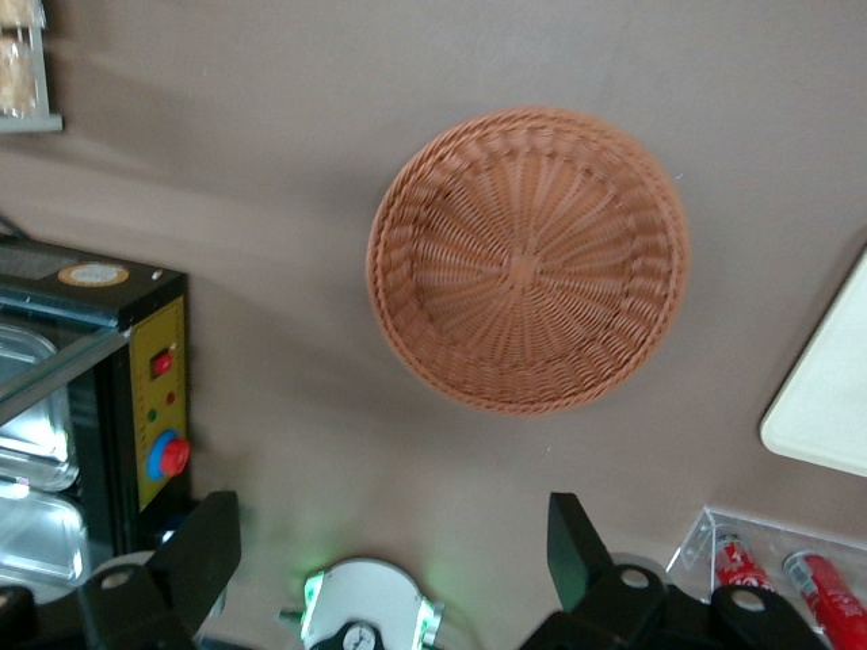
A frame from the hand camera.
lateral/vertical alignment correction for the reddish-brown wicker basket at (529, 253)
Report lengths in millimeters. Use a full sentence.
Aiming the tool tip at the reddish-brown wicker basket at (529, 253) without moving forward requires 105 mm to the right and 69 mm up.
